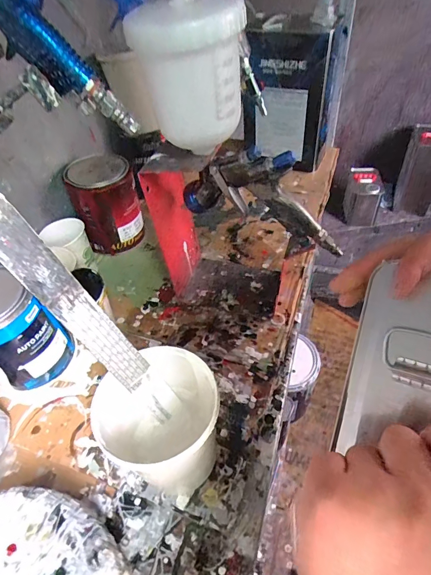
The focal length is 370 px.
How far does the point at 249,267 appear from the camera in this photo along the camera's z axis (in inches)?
23.76

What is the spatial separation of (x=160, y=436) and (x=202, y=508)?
8.2cm

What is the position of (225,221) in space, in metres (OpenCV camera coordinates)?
(0.019, -0.123, 0.686)

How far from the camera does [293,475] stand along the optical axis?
1.199 metres

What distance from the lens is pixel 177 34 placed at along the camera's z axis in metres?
0.305

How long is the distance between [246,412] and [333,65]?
642 mm

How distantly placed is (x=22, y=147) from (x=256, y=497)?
0.535 metres

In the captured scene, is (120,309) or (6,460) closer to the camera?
(6,460)

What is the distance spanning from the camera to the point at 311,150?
2.504ft

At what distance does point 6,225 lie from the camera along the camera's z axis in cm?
26.0

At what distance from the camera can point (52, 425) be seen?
0.446 m

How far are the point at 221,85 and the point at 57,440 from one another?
42.3 centimetres

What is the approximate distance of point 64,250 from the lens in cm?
52.3

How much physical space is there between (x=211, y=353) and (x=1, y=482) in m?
0.281

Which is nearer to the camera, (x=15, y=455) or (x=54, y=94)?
(x=54, y=94)

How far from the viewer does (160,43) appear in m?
0.312

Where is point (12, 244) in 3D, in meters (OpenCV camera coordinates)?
(-0.147, -0.031, 0.266)

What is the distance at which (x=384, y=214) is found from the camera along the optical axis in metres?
1.447

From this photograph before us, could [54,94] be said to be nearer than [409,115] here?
Yes

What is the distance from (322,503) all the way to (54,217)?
0.570 m

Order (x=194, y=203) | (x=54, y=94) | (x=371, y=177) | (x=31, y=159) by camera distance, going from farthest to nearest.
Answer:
(x=371, y=177) > (x=31, y=159) > (x=194, y=203) > (x=54, y=94)

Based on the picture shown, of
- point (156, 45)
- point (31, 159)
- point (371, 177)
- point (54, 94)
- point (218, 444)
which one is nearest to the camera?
point (54, 94)

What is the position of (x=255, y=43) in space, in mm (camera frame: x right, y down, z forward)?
(73, -444, 668)
